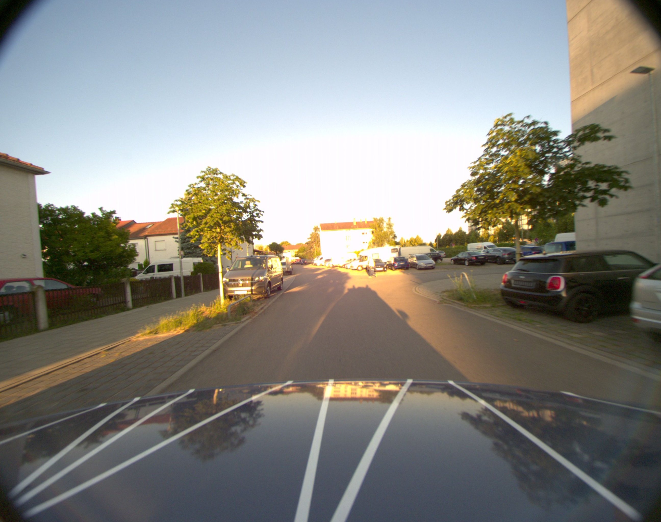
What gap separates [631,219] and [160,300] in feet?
63.0

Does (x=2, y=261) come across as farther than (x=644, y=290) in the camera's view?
Yes

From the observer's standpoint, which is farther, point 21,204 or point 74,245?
point 74,245

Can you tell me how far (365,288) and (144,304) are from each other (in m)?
10.3

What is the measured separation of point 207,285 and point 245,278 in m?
6.97

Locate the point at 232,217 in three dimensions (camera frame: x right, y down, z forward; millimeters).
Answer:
(-2728, -1264, 6376)

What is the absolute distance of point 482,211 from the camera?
7.20 meters

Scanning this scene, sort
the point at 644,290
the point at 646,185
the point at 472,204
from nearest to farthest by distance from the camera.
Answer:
the point at 644,290, the point at 472,204, the point at 646,185

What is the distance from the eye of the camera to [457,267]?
23.0 metres

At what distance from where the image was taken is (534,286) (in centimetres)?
522

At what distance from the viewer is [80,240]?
35.5 feet

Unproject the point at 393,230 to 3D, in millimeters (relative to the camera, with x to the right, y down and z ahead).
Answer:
(15941, -8497, 59623)

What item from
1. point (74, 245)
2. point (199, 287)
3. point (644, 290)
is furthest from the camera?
point (199, 287)

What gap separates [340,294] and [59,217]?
1437cm

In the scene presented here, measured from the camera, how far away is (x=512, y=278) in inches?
228

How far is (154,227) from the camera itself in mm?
32231

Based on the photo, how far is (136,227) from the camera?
110 ft

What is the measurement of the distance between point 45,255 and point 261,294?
10065 mm

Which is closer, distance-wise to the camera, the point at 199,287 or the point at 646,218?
the point at 646,218

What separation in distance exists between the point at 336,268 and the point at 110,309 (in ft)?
108

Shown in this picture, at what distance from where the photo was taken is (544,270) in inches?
204

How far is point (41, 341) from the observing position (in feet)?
18.7

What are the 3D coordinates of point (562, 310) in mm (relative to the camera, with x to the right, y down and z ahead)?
(4632, 945, 4652)
